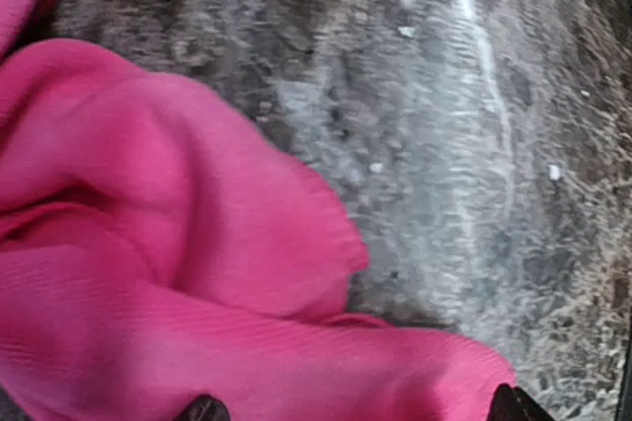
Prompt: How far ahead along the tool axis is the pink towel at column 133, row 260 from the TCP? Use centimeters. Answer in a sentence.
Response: The pink towel at column 133, row 260 lies ahead of the gripper tips, along the gripper axis, by 2.6 centimeters.

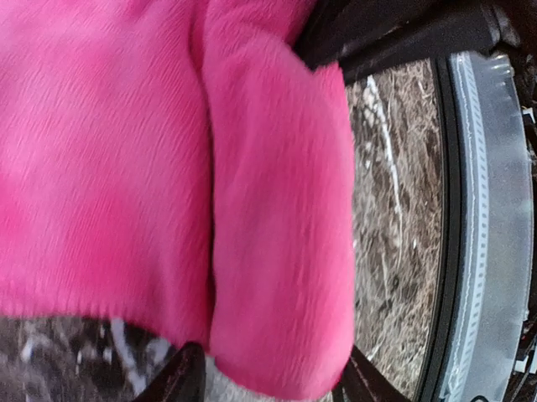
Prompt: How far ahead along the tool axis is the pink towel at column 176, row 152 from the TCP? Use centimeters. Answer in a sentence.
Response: The pink towel at column 176, row 152 lies ahead of the gripper tips, along the gripper axis, by 3.0 centimeters.

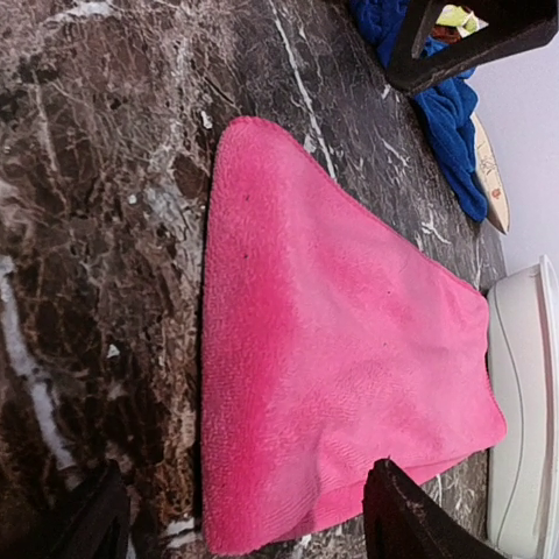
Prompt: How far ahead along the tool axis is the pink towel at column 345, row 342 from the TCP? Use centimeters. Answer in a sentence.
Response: The pink towel at column 345, row 342 lies ahead of the gripper tips, along the gripper axis, by 6.4 centimeters.

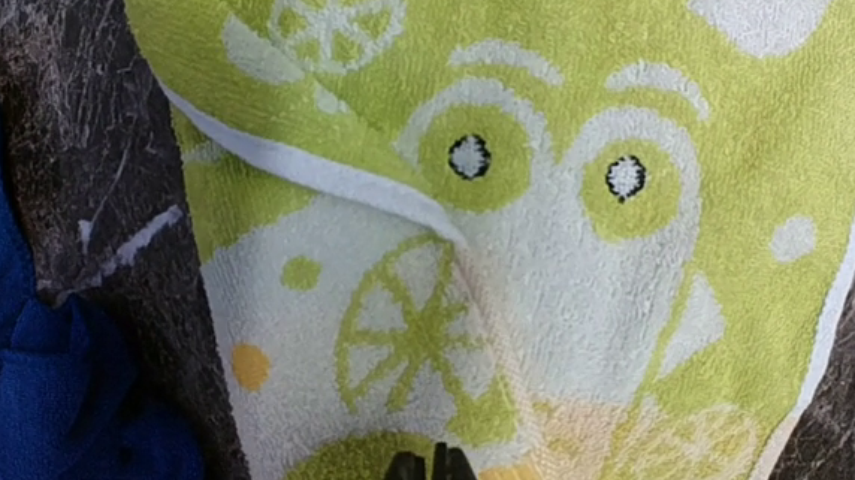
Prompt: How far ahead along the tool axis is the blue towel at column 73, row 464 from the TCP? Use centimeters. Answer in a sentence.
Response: The blue towel at column 73, row 464 lies ahead of the gripper tips, along the gripper axis, by 1.0 centimeters.

